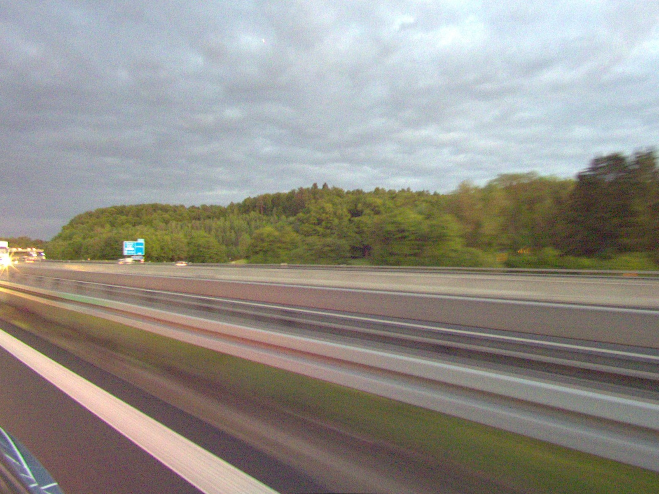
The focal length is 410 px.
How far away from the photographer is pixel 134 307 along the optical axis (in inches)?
594

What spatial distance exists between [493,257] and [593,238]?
17.4m

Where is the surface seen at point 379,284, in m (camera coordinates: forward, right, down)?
(22.46, 2.74, 2.00)

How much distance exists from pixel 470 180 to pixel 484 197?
4604mm

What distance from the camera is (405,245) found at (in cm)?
6313

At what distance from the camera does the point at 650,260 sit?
5880 cm

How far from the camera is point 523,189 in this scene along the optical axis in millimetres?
77885

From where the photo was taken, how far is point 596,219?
65.8 meters

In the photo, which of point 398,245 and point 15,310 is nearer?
point 15,310

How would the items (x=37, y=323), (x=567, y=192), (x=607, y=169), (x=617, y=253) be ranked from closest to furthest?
(x=37, y=323)
(x=617, y=253)
(x=607, y=169)
(x=567, y=192)

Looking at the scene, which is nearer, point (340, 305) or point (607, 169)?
point (340, 305)

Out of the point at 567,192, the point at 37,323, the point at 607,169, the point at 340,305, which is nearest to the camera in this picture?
the point at 37,323

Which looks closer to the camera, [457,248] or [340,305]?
[340,305]

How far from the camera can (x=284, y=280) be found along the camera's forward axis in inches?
1094

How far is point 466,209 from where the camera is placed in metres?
69.6

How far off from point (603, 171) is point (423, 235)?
33230 millimetres

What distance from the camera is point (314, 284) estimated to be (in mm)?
25611

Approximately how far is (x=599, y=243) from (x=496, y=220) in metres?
17.3

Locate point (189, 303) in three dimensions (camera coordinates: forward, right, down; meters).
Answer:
(10.20, -3.42, 1.35)

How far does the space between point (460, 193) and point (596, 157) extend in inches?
932

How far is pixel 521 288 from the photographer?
1731 centimetres

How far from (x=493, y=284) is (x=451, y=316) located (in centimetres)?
642

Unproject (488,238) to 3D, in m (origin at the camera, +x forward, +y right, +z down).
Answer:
(68.39, 26.85, -1.43)
